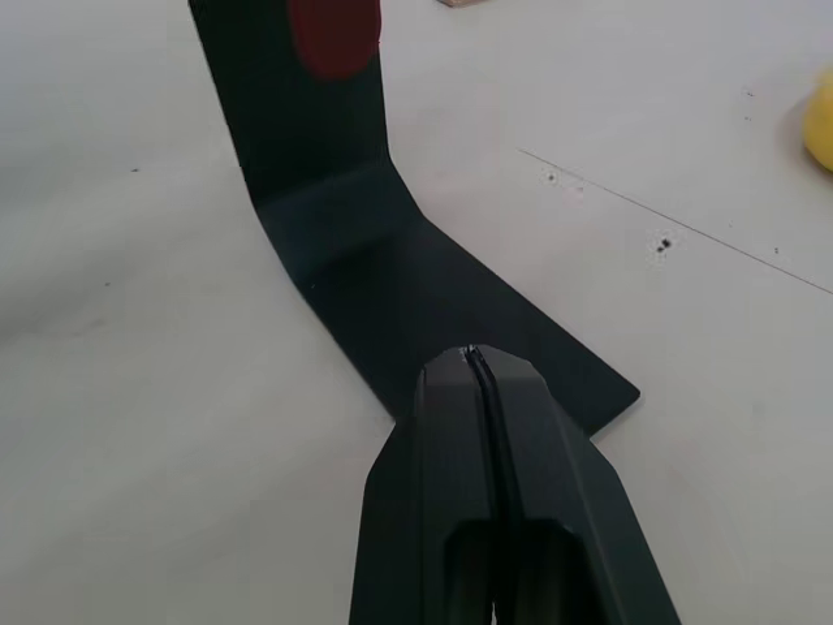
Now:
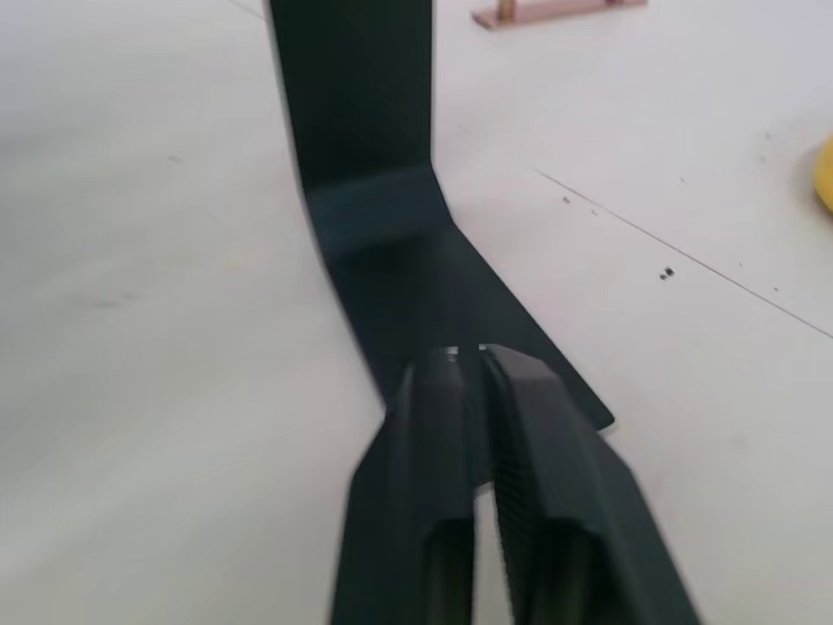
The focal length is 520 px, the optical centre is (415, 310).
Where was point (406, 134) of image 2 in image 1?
[368, 120]
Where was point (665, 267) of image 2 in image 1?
[662, 239]
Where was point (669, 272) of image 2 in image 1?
[666, 244]
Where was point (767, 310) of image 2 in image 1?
[775, 277]
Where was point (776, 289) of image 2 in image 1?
[781, 254]
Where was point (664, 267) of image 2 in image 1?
[660, 239]
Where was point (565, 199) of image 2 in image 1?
[549, 177]
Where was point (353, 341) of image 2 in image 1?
[330, 355]
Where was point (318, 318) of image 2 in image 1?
[289, 332]
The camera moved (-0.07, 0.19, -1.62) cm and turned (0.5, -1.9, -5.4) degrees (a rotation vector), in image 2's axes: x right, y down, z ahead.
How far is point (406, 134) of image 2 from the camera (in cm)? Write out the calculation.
Match in image 1: (368, 120)
Lens distortion: small
With the camera's turn undone = (368, 120) rotated by (-0.5, 1.9, 5.4) degrees = (403, 123)
Parallax in y = 123 - 134 = -11 px
Pixels from centre = 123 - 310 = -187 px
Depth = (focal length * move down - pixels from centre * move ahead) / parallax = (520 * 0.19 - (-187) * (-1.62)) / (-11) = (98.8 - 302.94) / (-11) = -204.14 / (-11) = 18.6 cm
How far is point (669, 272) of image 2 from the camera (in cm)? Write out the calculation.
Match in image 1: (666, 244)
Lens distortion: small
With the camera's turn undone = (666, 244) rotated by (-0.5, 1.9, 5.4) degrees = (692, 273)
Parallax in x = 692 - 669 = 23 px
Pixels from centre = 692 - 415 = 277 px
Depth = (focal length * move right - pixels from centre * move ahead) / parallax = (520 * (-0.07) - 277 * (-1.62)) / 23 = (-36.4 - (-448.74)) / 23 = 412.34 / 23 = 17.9 cm
